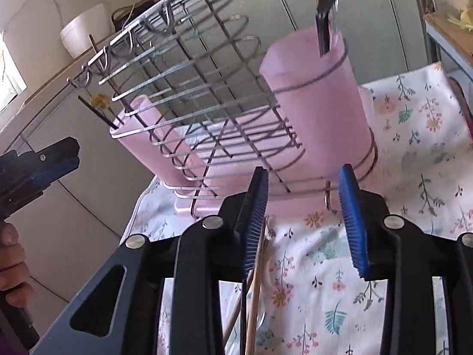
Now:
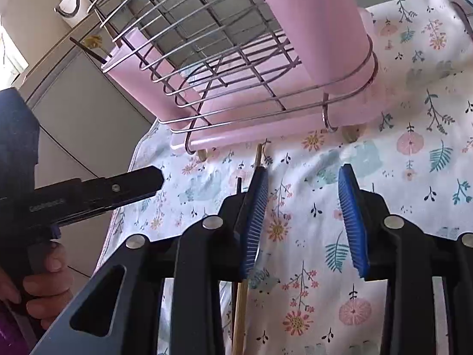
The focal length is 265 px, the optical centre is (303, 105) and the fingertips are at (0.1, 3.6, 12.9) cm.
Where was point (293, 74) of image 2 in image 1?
[300, 163]
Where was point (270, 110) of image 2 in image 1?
[276, 191]
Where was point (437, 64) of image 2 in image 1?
[431, 146]
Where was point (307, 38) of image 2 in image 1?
[315, 133]
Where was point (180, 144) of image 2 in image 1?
[184, 208]
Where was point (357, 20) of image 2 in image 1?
[361, 116]
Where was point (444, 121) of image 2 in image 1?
[435, 204]
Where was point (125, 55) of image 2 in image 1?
[135, 126]
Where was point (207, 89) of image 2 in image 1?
[211, 157]
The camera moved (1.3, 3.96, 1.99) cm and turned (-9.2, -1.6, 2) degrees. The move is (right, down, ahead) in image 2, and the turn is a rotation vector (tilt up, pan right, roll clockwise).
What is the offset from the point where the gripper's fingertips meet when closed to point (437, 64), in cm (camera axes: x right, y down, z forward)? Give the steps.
Match in image 1: (431, 146)
Lens distortion: too large to triangulate
Depth by eye ≈ 24.0 cm
Right of the camera ≈ 13.5 cm
Down from the camera ≈ -4.1 cm
Offset = (right, down, depth) − fingertips = (13.5, -4.1, 24.0) − (0.1, 3.6, 12.9) = (13.4, -7.7, 11.1) cm
Would the fingertips close on that exact spot? no
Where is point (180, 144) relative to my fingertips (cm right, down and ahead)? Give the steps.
Match in image 1: (184, 208)
Lens distortion: too large to triangulate
Depth by eye ≈ 29.9 cm
Right of the camera ≈ -15.2 cm
Down from the camera ≈ 4.9 cm
Offset = (right, down, depth) − fingertips = (-15.2, 4.9, 29.9) − (0.1, 3.6, 12.9) = (-15.3, 1.3, 17.0) cm
Would the fingertips close on that exact spot? no
